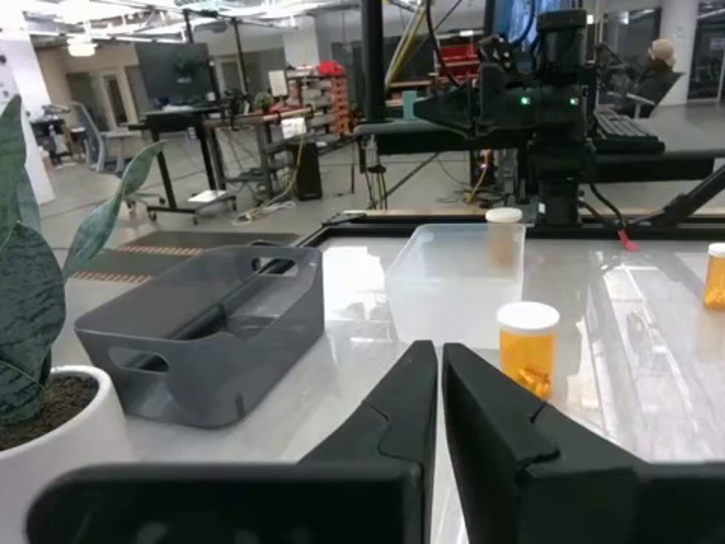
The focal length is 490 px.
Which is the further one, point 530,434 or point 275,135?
point 275,135

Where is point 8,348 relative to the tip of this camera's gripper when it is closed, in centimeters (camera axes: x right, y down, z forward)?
(-20.5, 2.0, 16.1)

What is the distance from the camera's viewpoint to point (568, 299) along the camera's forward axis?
15.60 inches

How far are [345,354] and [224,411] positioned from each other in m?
0.096

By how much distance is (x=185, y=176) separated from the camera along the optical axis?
390.5 centimetres

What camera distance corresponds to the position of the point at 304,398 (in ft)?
1.120

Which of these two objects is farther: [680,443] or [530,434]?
[680,443]

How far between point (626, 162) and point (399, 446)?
693 millimetres

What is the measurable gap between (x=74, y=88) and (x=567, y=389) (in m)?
4.844

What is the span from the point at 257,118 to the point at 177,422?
11.209 feet

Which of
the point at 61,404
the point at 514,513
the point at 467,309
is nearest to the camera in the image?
the point at 514,513

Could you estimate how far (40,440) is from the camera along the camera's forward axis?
27.2 cm

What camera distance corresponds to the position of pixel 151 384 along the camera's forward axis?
14.46 inches

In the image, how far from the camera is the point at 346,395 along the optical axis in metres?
0.337

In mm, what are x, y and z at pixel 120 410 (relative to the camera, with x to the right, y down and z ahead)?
(-151, 87, 314)

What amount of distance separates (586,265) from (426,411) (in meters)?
0.424

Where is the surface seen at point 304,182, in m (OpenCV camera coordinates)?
(-0.408, -0.641, 3.536)

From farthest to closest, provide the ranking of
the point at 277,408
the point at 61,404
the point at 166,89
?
the point at 166,89
the point at 277,408
the point at 61,404

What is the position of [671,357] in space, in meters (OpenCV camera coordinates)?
(0.208, 0.057, 0.313)

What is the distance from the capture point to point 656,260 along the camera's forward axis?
432 millimetres

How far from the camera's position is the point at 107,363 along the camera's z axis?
369mm

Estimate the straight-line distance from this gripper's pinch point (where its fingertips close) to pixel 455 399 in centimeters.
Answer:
2.3

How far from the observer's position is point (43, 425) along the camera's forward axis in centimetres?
28.4

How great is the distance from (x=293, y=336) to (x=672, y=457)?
0.273m

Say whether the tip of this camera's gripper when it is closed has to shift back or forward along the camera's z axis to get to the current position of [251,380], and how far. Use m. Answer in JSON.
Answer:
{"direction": "forward", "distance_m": 0.259}

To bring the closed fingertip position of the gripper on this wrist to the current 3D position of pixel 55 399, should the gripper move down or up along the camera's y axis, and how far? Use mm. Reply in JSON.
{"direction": "down", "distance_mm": 54}

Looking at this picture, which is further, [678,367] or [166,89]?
[166,89]
